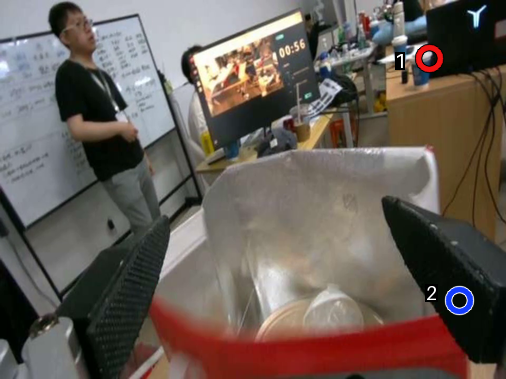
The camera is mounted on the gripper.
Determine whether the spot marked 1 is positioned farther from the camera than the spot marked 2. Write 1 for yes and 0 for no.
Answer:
1
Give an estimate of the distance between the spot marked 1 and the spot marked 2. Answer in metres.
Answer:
Approximately 1.220 m.
